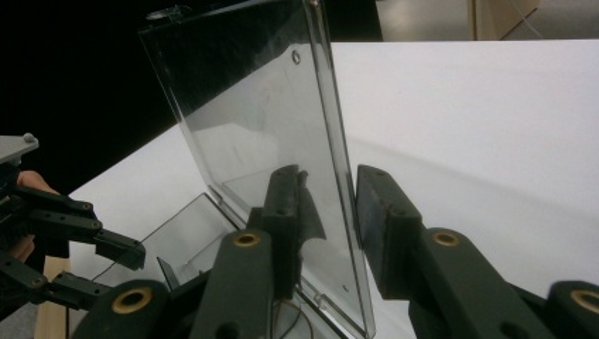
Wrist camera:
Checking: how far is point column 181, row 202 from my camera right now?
35.1 cm

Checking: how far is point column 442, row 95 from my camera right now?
31.9 cm

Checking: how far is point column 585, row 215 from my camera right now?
17.5 cm

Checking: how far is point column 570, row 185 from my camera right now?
19.2 cm

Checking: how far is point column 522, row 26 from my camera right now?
182.7 cm

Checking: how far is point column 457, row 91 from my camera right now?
31.5 cm

